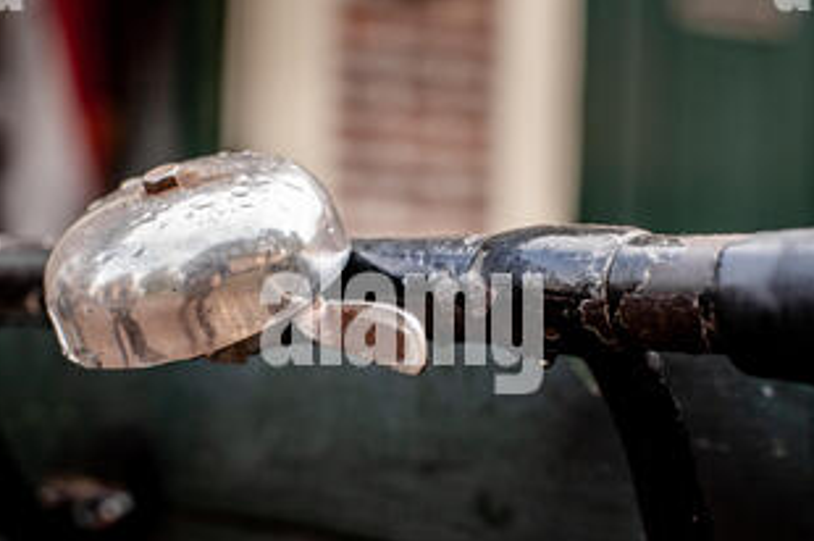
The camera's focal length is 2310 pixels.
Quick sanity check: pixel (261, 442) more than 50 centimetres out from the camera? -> yes
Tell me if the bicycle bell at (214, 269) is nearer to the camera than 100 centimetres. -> yes
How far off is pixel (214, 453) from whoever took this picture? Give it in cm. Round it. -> around 68 centimetres
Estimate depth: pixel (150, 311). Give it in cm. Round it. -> around 46 centimetres
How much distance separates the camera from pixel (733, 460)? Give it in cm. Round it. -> around 56 centimetres
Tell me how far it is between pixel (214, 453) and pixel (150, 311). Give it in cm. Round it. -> around 23 centimetres
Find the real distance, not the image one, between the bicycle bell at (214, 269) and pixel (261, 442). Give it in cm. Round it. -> around 22 centimetres
